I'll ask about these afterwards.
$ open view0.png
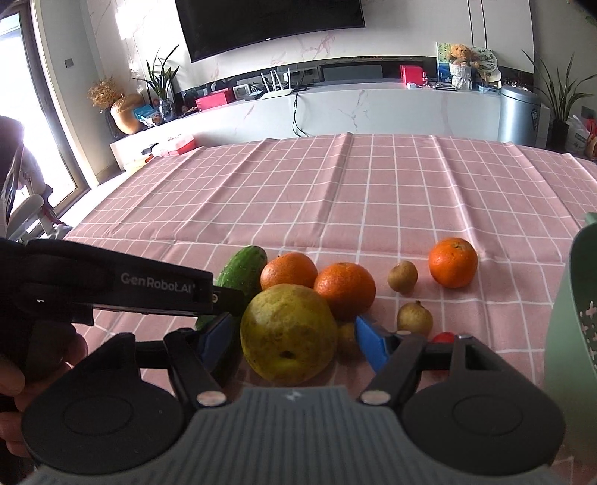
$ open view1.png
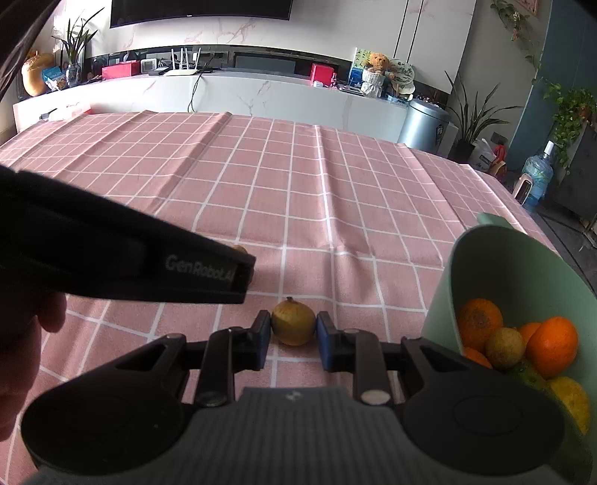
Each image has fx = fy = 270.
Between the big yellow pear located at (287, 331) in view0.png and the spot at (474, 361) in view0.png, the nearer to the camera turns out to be the spot at (474, 361) in view0.png.
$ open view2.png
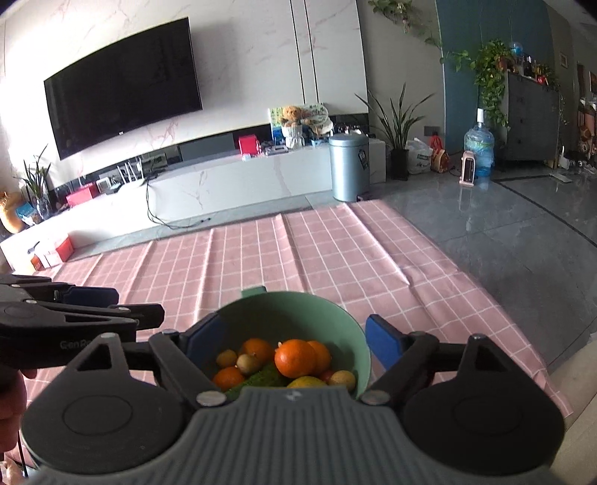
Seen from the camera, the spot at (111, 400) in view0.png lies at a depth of 4.8 cm.
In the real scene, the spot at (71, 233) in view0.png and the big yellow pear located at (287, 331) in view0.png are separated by 58.0 cm, point to point.
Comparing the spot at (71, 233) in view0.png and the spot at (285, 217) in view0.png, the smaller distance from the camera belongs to the spot at (285, 217) in view0.png.
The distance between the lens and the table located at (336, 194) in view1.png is 30.0 cm.
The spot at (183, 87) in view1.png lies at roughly 133.7 cm from the camera.
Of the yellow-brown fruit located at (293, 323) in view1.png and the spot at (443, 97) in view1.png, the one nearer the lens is the yellow-brown fruit located at (293, 323) in view1.png.
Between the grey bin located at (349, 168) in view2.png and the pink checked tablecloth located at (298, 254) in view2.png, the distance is 120.1 cm.
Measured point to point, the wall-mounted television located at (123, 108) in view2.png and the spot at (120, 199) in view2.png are 63.1 cm apart.
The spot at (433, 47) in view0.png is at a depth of 122.9 cm.
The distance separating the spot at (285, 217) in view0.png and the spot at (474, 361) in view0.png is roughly 27.9 cm.
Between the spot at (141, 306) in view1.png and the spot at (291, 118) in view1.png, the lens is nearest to the spot at (141, 306) in view1.png.
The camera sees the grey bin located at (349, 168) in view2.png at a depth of 159.1 cm.
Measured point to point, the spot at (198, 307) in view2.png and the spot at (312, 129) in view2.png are 170.4 cm apart.
